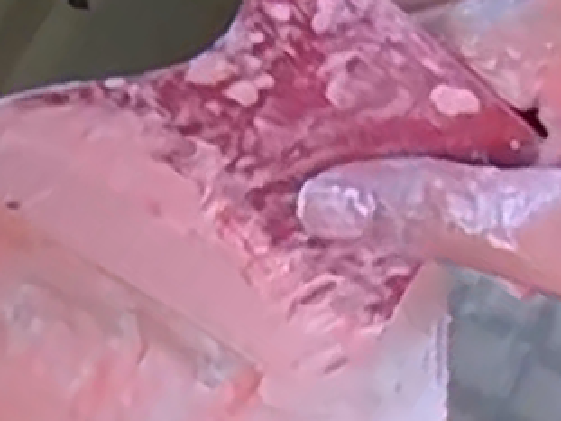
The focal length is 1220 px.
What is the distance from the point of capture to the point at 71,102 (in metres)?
0.259

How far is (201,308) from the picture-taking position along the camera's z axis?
31.2cm

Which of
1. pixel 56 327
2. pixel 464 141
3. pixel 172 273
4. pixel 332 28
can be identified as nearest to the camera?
pixel 332 28

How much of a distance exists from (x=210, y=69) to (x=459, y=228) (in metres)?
0.062

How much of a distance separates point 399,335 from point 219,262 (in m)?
0.085

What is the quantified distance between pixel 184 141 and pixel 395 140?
4.6 centimetres

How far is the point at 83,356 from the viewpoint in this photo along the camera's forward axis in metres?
0.347

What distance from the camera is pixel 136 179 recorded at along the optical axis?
0.276 meters

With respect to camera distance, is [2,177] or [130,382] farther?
[130,382]

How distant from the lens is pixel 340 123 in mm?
263

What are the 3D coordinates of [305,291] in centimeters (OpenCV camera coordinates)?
(0.6, 2.1, 30.8)

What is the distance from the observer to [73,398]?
34.8 cm

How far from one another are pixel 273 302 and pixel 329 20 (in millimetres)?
94

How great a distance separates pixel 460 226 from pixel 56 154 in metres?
0.089

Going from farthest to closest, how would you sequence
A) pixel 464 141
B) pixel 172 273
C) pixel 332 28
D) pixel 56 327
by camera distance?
pixel 56 327 → pixel 172 273 → pixel 464 141 → pixel 332 28

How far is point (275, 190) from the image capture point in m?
0.282

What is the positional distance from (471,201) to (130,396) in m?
0.138

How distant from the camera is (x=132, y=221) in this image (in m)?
0.286

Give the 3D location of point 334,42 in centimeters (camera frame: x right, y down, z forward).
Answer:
(1.1, -3.3, 24.3)

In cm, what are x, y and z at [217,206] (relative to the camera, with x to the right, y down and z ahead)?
(-1.5, -0.1, 28.4)

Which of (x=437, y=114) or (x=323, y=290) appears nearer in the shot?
(x=437, y=114)

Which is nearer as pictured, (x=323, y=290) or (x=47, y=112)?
(x=47, y=112)

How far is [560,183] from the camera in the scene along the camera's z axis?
0.253 meters
